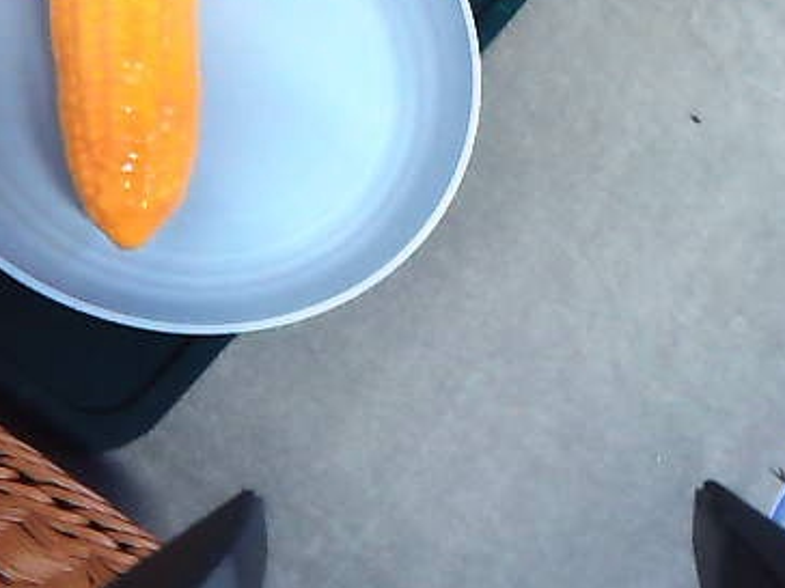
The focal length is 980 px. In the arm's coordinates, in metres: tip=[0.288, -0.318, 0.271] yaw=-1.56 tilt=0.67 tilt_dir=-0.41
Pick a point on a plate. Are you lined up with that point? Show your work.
Plate: pixel (335, 44)
Going straight down, the gripper lands at: (278, 524)
Gap right in the image ≈ 0.013 m
Gap up in the image ≈ 0.182 m
Image right, in the arm's axes = (cos(yaw), sin(yaw)) = (cos(-1.56), sin(-1.56)) = (0.011, -1.000)
Image up, in the arm's axes = (-sin(yaw), cos(yaw)) = (1.000, 0.011)
Move = gap right × image right + gap up × image up = 0.013 × (0.011, -1.000) + 0.182 × (1.000, 0.011) = (0.182, -0.011) m
Target = tip + move = (0.288, -0.318) + (0.182, -0.011) = (0.470, -0.329) m
Distance to move = √(0.182² + (-0.011)²) = 0.182 m
Lined up (within 0.02 m)? 0.182 ≥ 0.02, so no
